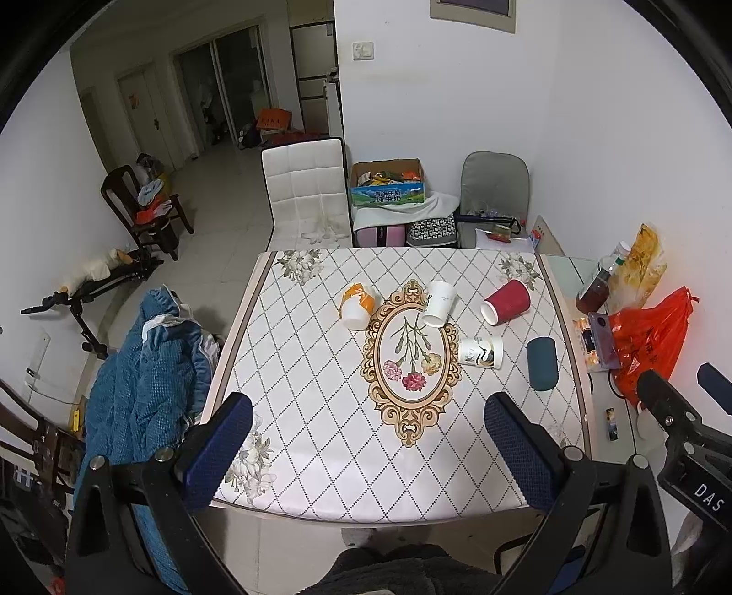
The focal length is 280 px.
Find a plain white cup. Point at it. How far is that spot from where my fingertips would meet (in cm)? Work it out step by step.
Where the fingertips would meet: at (367, 383), depth ≈ 13.1 cm
Plain white cup: at (439, 304), depth ≈ 56.3 cm
Forward = object depth − fingertip depth = 56.3 − 13.1 = 43.2 cm
Right of the fingertips ≈ 14.8 cm
Down from the fingertips ≈ -4.8 cm
Straight-line distance = √(forward² + right² + down²) = √(43.2² + 14.8² + (-4.8)²) = 45.9 cm
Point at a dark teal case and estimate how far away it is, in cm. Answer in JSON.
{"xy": [541, 363], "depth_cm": 46.8}
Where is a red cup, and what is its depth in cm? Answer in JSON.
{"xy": [507, 301], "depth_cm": 54.5}
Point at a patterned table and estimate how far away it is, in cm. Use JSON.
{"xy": [320, 440], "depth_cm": 45.7}
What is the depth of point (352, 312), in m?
0.558
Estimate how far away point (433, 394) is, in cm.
49.9
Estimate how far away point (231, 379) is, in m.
0.533
